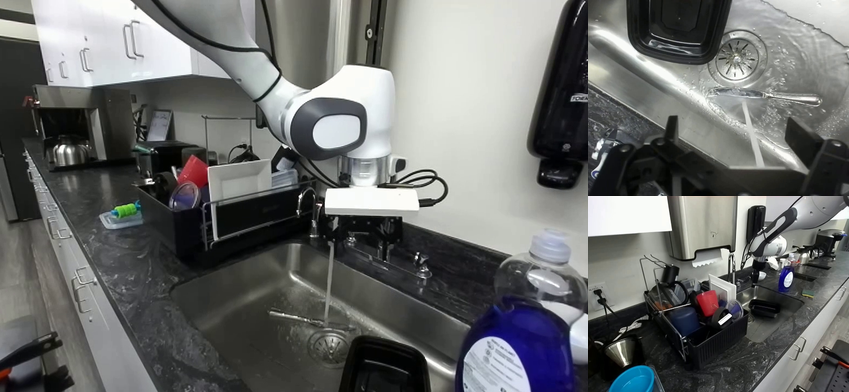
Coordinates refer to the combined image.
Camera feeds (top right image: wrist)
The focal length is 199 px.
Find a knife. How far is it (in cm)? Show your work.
Location: (795, 98)
Edges: (708, 90), (821, 100)
Span in the image = √((821 - 708)² + (100 - 90)²) = 113 px
Actual span ≈ 23.0 cm
Distance from the camera = focal length × actual span / span in the image = 199 × 23.0 / 113 = 40.5 cm
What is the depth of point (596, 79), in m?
0.293
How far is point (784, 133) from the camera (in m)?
0.448
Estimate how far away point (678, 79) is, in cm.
40.0
